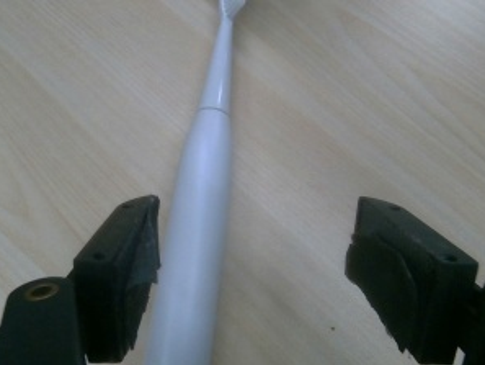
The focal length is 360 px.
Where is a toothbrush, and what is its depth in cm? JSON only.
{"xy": [183, 319], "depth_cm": 13.5}
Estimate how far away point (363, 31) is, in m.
0.195
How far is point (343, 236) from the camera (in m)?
0.165
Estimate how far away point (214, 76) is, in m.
0.166
